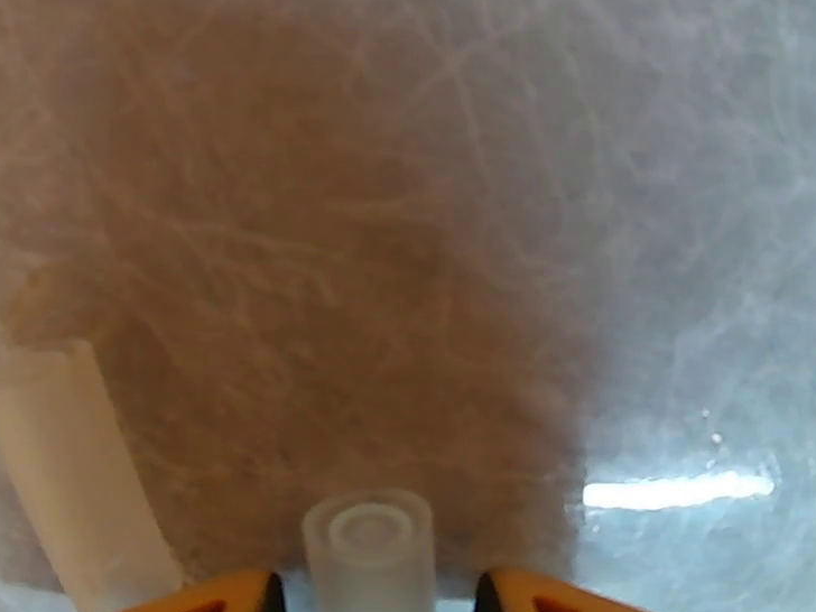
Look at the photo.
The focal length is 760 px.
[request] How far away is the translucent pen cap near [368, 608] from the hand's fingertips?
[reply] about 0.4 inches
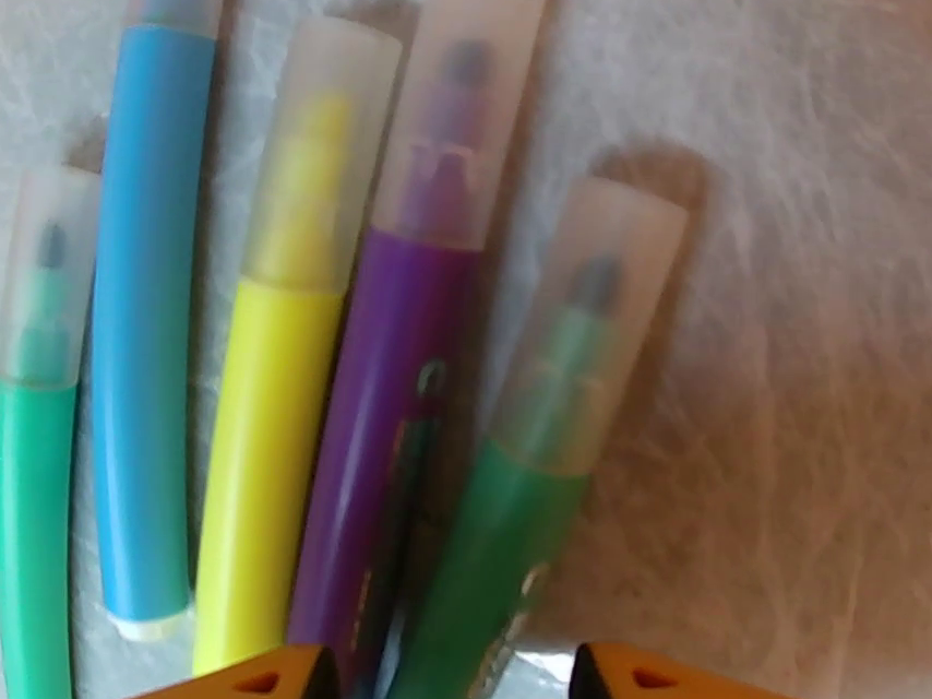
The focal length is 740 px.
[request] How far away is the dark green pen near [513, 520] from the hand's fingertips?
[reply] about 0.8 inches
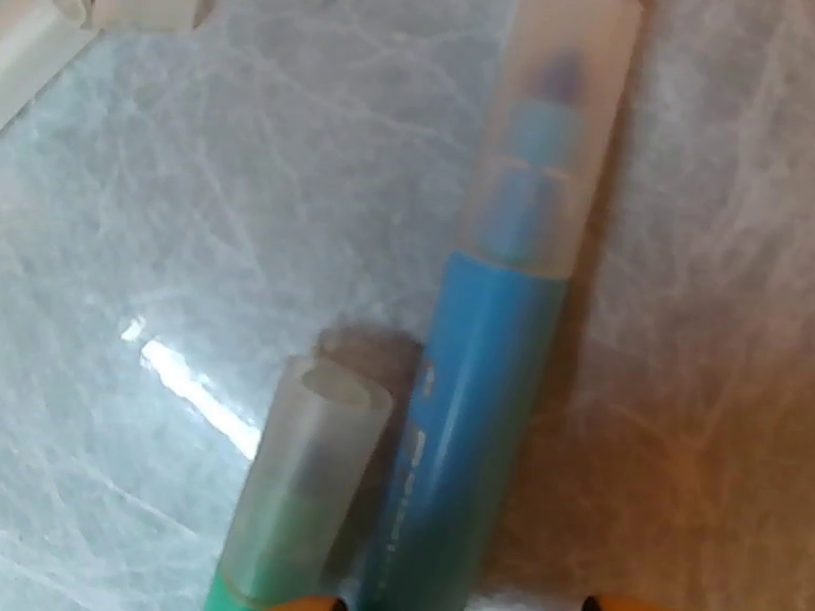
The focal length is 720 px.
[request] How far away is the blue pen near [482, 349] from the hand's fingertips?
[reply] about 1.5 inches
